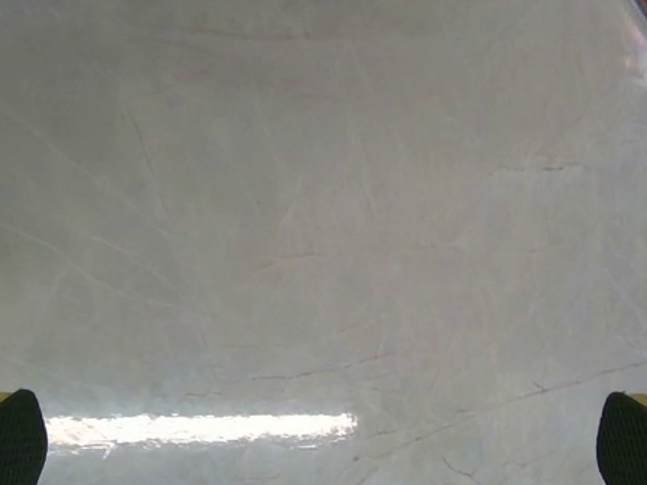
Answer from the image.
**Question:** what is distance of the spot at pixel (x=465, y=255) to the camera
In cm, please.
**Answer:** 17.6 cm

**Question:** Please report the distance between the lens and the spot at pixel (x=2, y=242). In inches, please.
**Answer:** 4.7 in

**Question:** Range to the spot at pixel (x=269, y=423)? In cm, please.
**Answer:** 16.0 cm

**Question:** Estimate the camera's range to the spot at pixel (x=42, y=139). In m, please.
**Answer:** 0.119 m

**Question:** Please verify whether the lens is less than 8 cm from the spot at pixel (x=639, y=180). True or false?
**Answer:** False

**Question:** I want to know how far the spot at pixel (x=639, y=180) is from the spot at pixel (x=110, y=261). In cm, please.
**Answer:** 18.0 cm

